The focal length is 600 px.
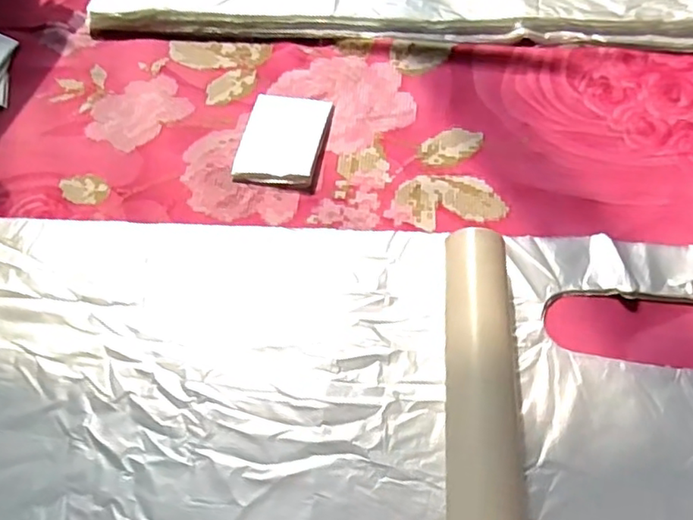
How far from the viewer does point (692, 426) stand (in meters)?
0.338

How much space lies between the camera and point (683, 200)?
42.1cm

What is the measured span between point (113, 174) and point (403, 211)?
230mm

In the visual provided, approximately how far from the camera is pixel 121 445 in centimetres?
35.6

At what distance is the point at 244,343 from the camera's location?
0.386m

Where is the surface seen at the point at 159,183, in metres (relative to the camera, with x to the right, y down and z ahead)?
(-0.144, -0.059, 0.465)

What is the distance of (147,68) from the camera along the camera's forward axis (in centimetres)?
53.0

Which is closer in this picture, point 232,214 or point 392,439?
point 392,439

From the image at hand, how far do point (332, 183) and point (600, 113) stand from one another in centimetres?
21.8

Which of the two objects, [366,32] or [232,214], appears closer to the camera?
[232,214]

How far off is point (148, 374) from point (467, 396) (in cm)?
19.7

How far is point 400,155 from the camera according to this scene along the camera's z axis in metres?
0.464

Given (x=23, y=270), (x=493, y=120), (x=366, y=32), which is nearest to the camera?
(x=23, y=270)

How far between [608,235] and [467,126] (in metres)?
0.140

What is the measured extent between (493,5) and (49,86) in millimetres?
394

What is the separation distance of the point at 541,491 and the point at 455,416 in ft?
0.203

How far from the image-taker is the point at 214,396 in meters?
0.369

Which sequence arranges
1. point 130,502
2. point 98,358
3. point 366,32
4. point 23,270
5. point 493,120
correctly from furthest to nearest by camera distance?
1. point 366,32
2. point 493,120
3. point 23,270
4. point 98,358
5. point 130,502

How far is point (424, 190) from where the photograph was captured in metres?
0.445

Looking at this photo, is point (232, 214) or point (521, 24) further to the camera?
point (521, 24)

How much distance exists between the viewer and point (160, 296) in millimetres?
415

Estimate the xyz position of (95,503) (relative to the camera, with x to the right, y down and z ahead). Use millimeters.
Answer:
(-141, 137, 340)

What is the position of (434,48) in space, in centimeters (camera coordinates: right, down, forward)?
(7.6, -18.2, 51.8)
